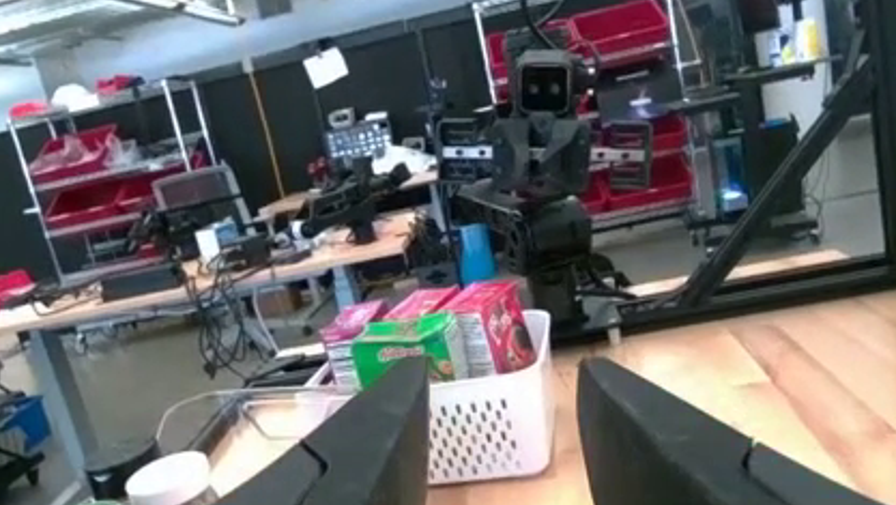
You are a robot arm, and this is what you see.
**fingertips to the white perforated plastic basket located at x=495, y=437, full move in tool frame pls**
Right 2.6cm, down 22.9cm and forward 33.8cm

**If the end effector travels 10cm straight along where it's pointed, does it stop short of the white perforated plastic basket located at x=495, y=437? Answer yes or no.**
Yes

